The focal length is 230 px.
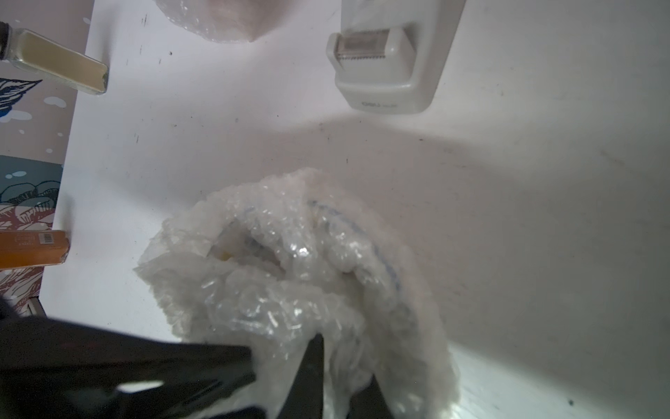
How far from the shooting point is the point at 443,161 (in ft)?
0.40

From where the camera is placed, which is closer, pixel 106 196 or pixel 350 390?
pixel 350 390

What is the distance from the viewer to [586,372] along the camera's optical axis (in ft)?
0.30

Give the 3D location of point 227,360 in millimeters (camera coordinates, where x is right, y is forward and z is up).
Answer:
(-40, 90, -54)

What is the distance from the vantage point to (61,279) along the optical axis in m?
0.40

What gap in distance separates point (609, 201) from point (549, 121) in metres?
0.04

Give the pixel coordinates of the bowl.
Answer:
(389, 271)

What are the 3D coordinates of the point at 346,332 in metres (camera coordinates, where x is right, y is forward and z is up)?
(0.005, 0.077, -0.038)

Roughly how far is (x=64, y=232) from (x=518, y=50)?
0.63 metres

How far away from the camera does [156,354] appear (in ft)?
0.27

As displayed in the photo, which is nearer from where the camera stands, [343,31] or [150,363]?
[150,363]

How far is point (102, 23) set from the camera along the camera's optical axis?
0.39 m

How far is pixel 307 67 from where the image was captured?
168mm

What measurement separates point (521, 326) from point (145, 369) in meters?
0.15

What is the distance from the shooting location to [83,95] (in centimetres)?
41.7

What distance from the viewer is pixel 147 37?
11.99 inches

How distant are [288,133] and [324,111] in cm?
3.1

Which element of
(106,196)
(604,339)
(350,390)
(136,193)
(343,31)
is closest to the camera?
(350,390)
